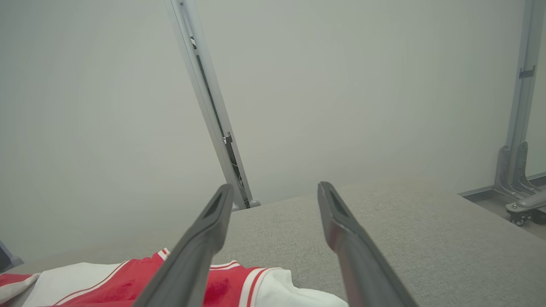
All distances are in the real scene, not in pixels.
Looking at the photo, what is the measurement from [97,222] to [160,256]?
1.991 ft

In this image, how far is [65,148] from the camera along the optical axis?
2.125 feet

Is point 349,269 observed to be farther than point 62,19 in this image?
No

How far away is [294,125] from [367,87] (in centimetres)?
24.9

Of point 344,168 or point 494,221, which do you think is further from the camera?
point 344,168

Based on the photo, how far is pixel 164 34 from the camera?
569mm

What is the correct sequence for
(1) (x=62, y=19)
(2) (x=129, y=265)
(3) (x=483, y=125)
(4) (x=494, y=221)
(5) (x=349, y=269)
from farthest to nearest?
(3) (x=483, y=125), (1) (x=62, y=19), (2) (x=129, y=265), (4) (x=494, y=221), (5) (x=349, y=269)

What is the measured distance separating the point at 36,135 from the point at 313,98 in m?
0.88

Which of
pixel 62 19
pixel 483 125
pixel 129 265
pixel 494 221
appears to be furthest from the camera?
pixel 483 125

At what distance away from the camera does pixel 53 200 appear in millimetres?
703

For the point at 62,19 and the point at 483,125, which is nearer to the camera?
the point at 62,19

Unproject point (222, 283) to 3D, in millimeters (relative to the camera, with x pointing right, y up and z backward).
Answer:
(-53, -116, -215)

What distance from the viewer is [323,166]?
2.352 ft

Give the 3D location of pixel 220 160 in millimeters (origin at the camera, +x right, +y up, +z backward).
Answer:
(-174, 34, -698)

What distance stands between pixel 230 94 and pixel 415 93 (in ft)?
1.88

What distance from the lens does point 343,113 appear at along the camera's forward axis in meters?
0.66

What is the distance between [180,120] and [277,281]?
0.59 m

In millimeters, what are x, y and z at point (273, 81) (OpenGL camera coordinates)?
(2, 268, -624)

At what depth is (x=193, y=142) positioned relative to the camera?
0.67 m

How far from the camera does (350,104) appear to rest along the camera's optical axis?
649 millimetres

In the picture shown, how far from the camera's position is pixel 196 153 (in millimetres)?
682

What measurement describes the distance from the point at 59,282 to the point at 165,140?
0.45 metres

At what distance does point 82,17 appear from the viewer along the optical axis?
53.8cm
